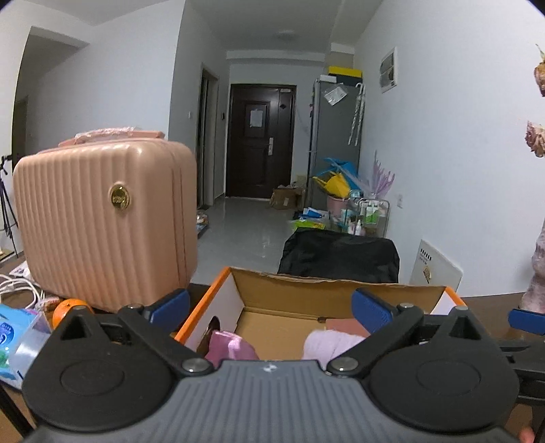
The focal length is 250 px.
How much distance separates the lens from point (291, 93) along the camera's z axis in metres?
4.064

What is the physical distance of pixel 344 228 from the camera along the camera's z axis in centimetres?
212.2

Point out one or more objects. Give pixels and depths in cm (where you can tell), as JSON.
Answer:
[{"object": "shiny pink pouch", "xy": [230, 348], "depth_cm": 17.6}, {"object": "pink ribbed suitcase", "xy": [105, 222], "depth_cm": 24.7}, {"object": "tissue pack", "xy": [17, 341]}]

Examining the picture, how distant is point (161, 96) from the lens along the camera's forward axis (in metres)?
2.140

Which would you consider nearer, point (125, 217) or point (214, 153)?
point (125, 217)

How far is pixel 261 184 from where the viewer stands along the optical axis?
4616mm

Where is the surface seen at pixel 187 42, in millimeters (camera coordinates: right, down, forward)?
(-931, -2070, 2176)

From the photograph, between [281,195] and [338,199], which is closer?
[338,199]

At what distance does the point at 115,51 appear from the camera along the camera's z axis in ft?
6.400

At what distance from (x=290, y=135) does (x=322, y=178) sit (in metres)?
2.082

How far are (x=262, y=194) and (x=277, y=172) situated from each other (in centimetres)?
49.6

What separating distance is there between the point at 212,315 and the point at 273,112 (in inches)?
176.29

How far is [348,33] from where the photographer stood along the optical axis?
2395 mm

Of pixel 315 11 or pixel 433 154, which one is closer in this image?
pixel 433 154

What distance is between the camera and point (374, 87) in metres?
2.047

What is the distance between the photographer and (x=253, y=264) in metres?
2.240

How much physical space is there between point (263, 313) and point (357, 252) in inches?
30.17

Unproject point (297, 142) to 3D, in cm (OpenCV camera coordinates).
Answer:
(46.6, -151.0, 434.2)
